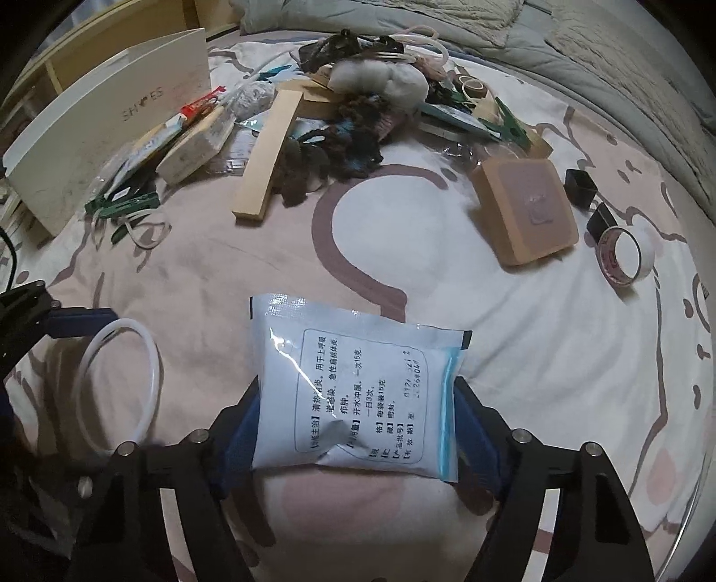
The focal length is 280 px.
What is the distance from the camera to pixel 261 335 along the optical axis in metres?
0.093

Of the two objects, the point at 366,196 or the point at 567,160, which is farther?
the point at 567,160

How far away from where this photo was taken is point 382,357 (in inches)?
3.84

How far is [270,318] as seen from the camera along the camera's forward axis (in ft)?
0.310

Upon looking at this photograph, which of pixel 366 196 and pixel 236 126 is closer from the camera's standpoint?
pixel 366 196

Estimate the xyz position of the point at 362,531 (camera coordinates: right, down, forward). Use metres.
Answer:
(0.001, 0.090, 0.085)

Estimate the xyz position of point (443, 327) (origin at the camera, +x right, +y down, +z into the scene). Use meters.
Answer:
(0.039, 0.009, 0.124)

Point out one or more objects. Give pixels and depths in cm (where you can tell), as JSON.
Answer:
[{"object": "white shoe box", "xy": [103, 121]}, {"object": "tape roll", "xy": [624, 258]}, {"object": "tan box", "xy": [524, 208], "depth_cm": 13.1}, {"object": "pale blue medicine sachet", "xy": [358, 394], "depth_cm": 8.9}]

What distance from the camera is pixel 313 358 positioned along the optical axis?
0.091m

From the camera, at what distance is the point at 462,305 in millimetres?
129

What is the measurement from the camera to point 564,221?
13.7 cm

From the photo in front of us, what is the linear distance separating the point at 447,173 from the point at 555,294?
0.354ft

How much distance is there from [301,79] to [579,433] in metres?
0.345

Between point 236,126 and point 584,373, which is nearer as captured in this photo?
point 584,373

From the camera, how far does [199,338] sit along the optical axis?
0.386 feet

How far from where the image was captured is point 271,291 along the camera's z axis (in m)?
0.129
